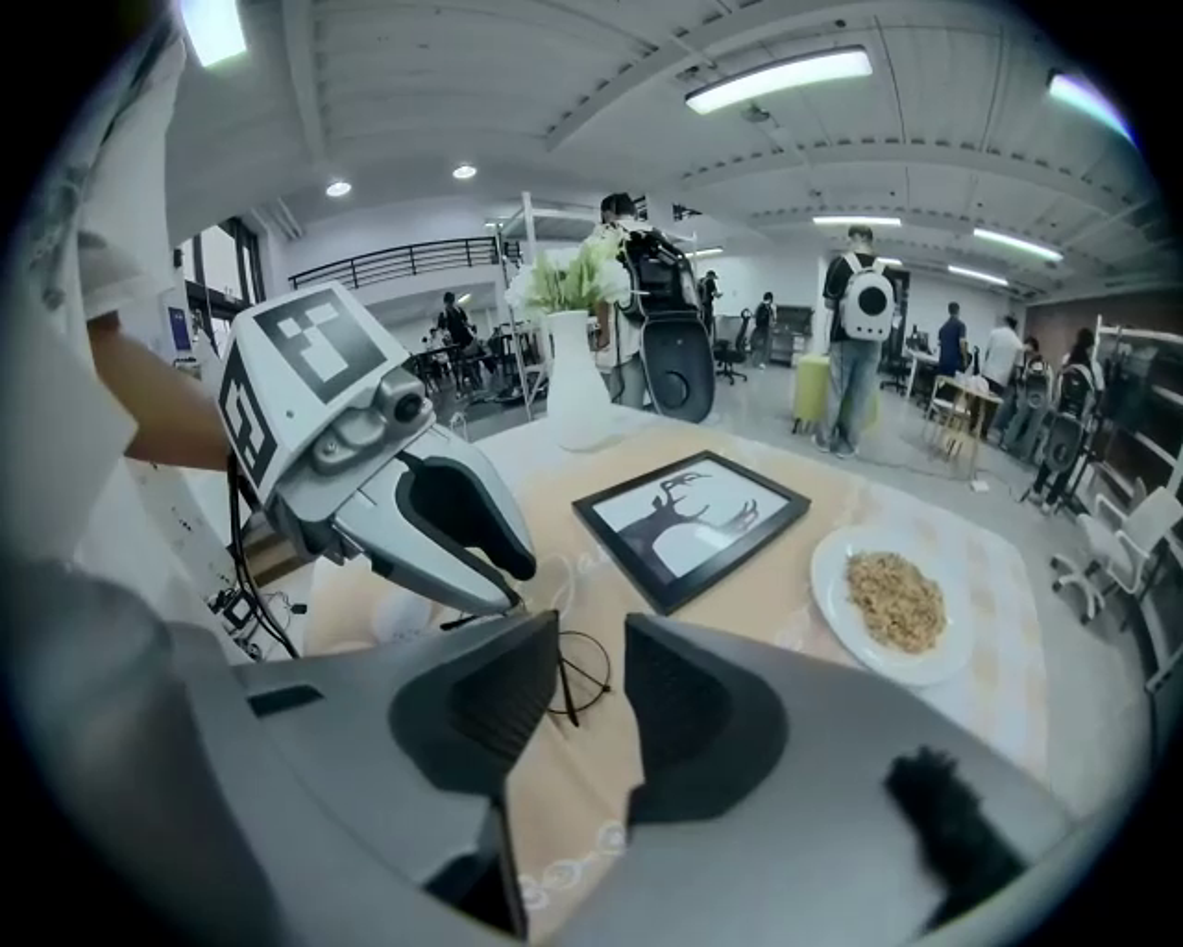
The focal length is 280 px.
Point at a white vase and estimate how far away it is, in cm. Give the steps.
Pixel: (577, 396)
Endpoints: (549, 381), (600, 380)
Size in the image = √((600 − 549)² + (381 − 380)²) = 51 px
True size ≈ 7.8 cm
Distance from the camera = focal length × true size ÷ size in the image = 280 × 7.8 ÷ 51 = 42.8 cm
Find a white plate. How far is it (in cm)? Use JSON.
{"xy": [832, 607], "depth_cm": 15.2}
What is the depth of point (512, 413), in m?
2.716
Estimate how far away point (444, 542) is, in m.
0.126
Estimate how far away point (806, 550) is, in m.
0.207
